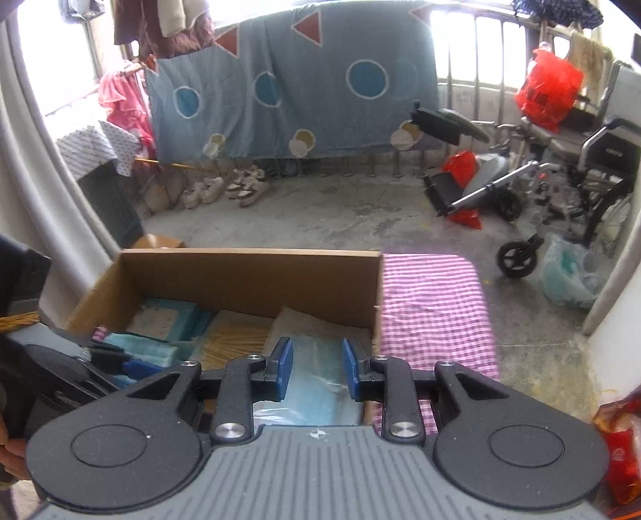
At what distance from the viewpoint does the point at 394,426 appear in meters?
0.07

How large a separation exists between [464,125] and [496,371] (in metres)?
0.88

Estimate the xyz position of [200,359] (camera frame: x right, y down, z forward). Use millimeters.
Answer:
(-136, 99, 315)

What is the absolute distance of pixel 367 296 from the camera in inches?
11.91

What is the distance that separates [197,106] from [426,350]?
1.73 meters

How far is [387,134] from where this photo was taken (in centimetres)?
137.1

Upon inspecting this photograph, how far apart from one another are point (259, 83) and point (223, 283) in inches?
54.23

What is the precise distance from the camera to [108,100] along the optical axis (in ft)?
4.28

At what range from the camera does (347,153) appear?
4.899 ft

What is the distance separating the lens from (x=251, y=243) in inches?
50.19

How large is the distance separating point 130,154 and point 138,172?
458 millimetres

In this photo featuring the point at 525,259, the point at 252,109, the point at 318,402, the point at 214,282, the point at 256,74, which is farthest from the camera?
the point at 252,109

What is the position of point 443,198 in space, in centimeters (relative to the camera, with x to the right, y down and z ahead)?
(37.5, -22.6, 83.5)

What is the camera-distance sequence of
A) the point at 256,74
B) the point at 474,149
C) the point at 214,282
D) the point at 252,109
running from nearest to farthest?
the point at 214,282 → the point at 474,149 → the point at 256,74 → the point at 252,109

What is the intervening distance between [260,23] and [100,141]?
3.096ft

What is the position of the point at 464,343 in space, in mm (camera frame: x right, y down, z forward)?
(167, 81, 310)

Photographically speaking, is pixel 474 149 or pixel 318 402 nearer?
pixel 318 402

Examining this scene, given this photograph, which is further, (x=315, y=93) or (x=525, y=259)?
(x=315, y=93)

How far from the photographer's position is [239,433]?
61 millimetres

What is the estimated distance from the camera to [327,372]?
0.928 feet

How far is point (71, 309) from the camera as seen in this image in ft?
3.12

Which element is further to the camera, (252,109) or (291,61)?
(252,109)

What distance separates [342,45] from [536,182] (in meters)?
1.03
